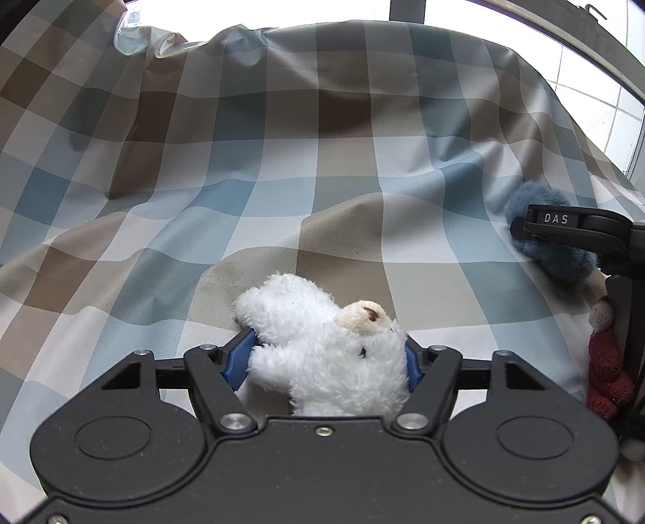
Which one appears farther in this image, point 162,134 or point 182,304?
point 162,134

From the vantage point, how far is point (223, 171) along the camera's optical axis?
30.9cm

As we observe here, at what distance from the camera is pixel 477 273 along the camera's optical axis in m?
0.21

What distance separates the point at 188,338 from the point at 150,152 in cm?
25.5

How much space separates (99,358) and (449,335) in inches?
8.20

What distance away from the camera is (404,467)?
0.146 ft

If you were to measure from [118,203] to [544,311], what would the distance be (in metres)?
0.42

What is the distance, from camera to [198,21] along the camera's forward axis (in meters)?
0.47

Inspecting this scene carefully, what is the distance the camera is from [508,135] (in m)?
0.32

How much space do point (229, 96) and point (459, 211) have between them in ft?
0.95

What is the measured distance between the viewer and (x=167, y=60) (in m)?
0.26

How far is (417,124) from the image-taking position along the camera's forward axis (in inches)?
12.43

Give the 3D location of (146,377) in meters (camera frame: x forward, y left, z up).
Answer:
(0.073, 0.053, -0.034)

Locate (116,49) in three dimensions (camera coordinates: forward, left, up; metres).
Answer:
(0.248, 0.277, 0.283)

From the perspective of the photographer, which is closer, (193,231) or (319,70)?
(193,231)

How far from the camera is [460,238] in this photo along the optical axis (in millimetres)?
239

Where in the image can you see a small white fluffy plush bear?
(327, 351)

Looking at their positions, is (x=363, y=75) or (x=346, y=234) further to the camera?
(x=363, y=75)
